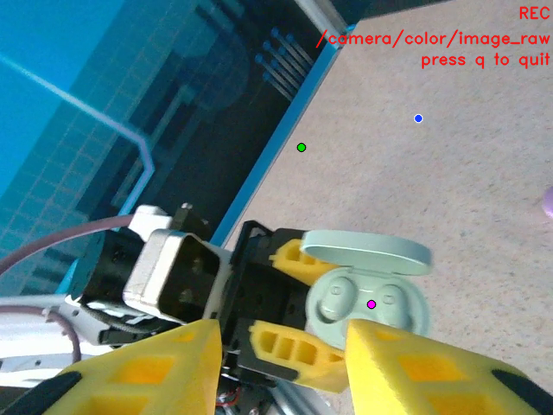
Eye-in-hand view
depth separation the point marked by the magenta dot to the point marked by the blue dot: 39.6cm
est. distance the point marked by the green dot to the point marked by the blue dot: 25.7cm
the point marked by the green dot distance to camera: 74.1cm
